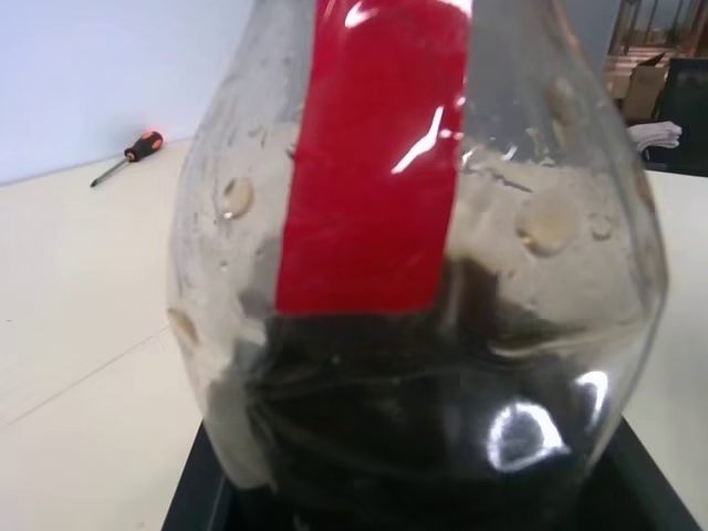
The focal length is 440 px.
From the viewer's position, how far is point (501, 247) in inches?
6.30

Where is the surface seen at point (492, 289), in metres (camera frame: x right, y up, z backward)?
(0.044, -0.007, -0.137)

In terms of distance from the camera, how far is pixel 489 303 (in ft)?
0.420

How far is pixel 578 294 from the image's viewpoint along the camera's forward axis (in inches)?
6.00

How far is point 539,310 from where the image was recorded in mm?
138

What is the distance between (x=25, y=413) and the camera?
0.689 feet

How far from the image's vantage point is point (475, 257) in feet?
0.496

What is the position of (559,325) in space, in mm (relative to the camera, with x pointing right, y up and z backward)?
(65, -19, -138)

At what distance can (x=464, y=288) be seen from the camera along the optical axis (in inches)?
5.22

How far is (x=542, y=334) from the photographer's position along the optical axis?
0.425 ft
